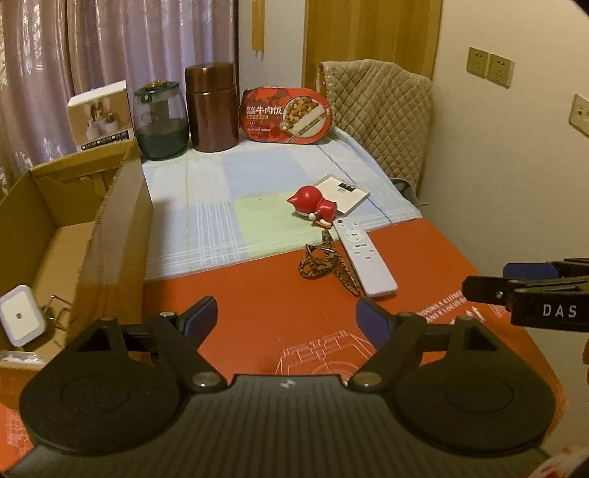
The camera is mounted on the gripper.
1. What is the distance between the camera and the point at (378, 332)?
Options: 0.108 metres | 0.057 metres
0.108 metres
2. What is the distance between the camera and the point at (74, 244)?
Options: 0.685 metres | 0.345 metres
0.345 metres
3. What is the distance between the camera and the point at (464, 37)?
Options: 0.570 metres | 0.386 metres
0.570 metres
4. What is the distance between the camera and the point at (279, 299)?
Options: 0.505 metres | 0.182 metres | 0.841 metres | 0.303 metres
0.303 metres
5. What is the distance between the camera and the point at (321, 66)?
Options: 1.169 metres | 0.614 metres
0.614 metres
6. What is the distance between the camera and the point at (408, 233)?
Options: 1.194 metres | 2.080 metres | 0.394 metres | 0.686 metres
0.394 metres
